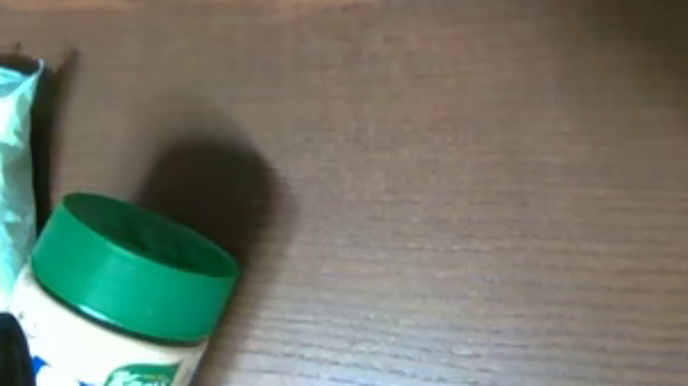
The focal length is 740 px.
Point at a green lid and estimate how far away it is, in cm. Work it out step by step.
Position in the image: (126, 262)
Endpoints: (44, 231), (224, 308)
Size in the image = √((224 − 44)² + (308 − 231)²) = 196 px
Real size ≈ 6.3 cm
Distance from the camera = focal length × real size / size in the image = 740 × 6.3 / 196 = 23.8 cm
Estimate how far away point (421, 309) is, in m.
0.267
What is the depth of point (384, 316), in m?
0.269
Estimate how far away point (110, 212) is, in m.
0.254
